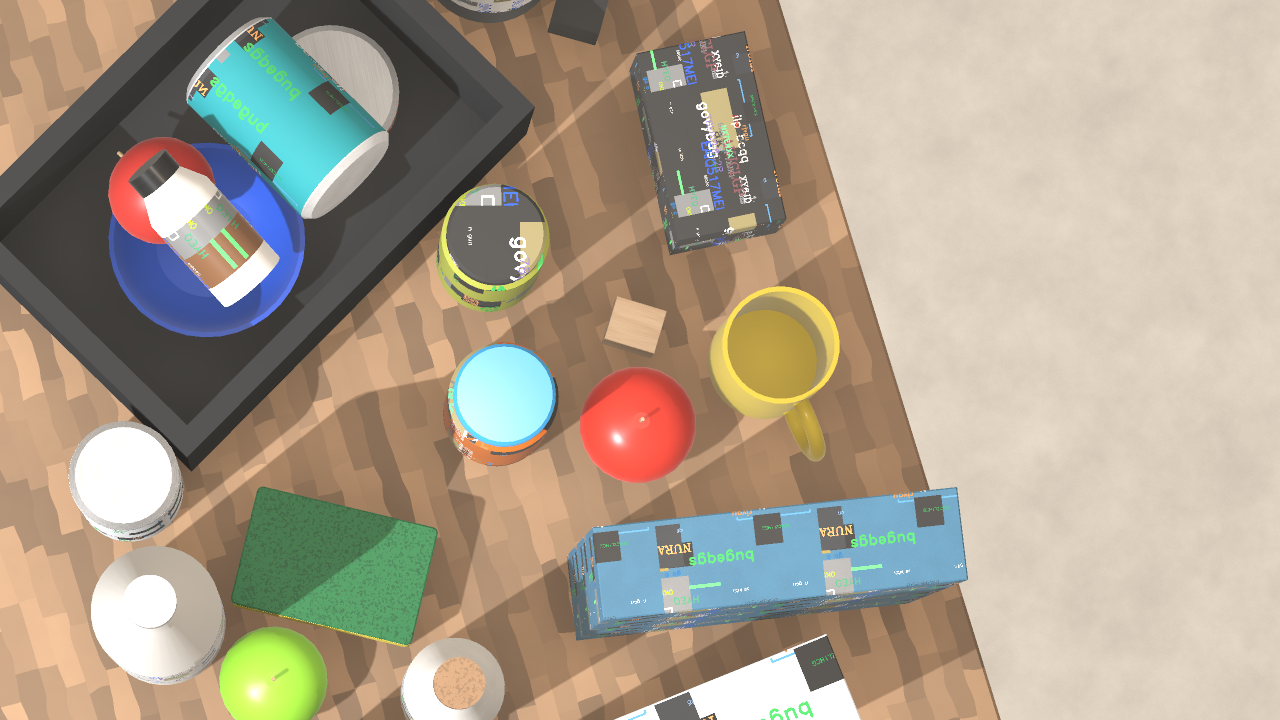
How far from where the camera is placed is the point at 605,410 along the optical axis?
3120 millimetres

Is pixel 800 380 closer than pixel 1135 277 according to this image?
Yes

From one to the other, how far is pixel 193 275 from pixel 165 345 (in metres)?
0.047

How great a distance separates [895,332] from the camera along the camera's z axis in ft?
13.536

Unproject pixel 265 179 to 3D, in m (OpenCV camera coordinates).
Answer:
(-0.230, -0.111, 3.098)

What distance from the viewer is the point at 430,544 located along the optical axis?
3125 mm

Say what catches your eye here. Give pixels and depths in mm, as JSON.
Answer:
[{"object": "mug", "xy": [777, 360], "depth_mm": 3188}, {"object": "jar", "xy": [500, 404], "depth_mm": 3037}]

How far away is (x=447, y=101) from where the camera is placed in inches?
125.61

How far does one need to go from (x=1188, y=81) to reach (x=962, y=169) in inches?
7.96

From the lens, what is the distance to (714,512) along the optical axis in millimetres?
3180

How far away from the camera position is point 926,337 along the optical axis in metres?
4.127

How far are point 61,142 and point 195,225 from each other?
9.8 centimetres

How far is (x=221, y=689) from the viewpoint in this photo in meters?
3.111

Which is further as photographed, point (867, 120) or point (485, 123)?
point (867, 120)

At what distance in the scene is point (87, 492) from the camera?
3.033m

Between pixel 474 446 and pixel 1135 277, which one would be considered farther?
pixel 1135 277

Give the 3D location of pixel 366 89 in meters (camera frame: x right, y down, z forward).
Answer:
(-0.171, -0.169, 3.152)

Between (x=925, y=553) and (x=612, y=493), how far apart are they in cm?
33.7
